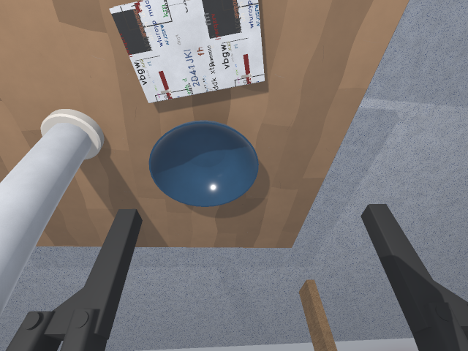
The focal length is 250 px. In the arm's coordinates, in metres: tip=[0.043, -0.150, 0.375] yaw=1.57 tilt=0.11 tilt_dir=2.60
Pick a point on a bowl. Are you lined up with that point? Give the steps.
Bowl: pixel (203, 164)
Going straight down, the gripper lands at: (224, 45)
Offset right in the image: about -0.050 m
Offset up in the image: about -0.213 m
Image right, in the arm's axes = (cos(yaw), sin(yaw)) = (cos(1.57), sin(1.57)) = (0.001, 1.000)
Image up, in the arm's axes = (-sin(yaw), cos(yaw)) = (-1.000, 0.001)
Move = offset right * image right + offset up * image up = -0.050 * (0.001, 1.000) + (-0.213) * (-1.000, 0.001) = (0.213, -0.050) m
New position = tip + move = (0.043, -0.150) + (0.213, -0.050) = (0.256, -0.200) m
Length of the move = sqrt(0.213^2 + (-0.050)^2) = 0.219 m
Lined up (within 0.02 m)? 0.219 >= 0.02, so no
